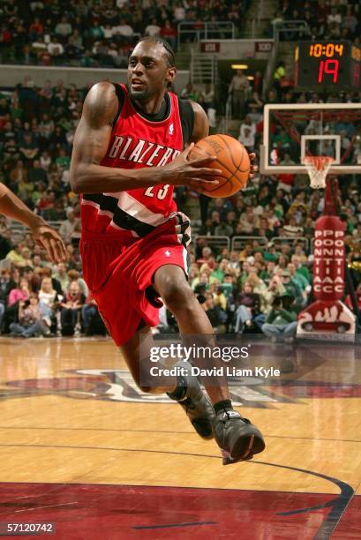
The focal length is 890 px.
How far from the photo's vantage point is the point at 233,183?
4.73 metres

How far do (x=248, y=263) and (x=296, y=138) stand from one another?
251cm

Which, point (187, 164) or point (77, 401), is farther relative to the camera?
point (77, 401)

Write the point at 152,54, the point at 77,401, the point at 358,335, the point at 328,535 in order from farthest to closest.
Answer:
1. the point at 358,335
2. the point at 77,401
3. the point at 152,54
4. the point at 328,535

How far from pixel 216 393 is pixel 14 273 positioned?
12.4 metres

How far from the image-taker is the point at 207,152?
183 inches

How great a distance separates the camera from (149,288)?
4844 millimetres

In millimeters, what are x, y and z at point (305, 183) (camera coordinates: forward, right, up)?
(20250, 2848, 1956)

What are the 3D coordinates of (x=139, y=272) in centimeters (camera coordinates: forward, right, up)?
(482, -22, -1)

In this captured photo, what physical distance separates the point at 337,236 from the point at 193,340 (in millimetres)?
10225

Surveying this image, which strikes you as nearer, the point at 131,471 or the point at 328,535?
the point at 328,535

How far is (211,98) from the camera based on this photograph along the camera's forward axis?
22578 mm

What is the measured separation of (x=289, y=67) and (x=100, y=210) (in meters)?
18.9

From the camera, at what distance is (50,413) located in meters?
7.70

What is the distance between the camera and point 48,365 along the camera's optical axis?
37.3ft

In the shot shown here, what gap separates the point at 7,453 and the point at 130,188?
7.65ft

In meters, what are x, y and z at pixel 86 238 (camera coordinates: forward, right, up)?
(5.13, -0.54, 0.18)

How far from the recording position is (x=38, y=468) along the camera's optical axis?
5.47 meters

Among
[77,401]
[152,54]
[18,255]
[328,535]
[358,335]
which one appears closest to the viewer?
[328,535]

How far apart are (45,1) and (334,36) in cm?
833

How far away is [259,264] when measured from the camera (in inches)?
641

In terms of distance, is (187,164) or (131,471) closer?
(187,164)

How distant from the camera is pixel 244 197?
782 inches
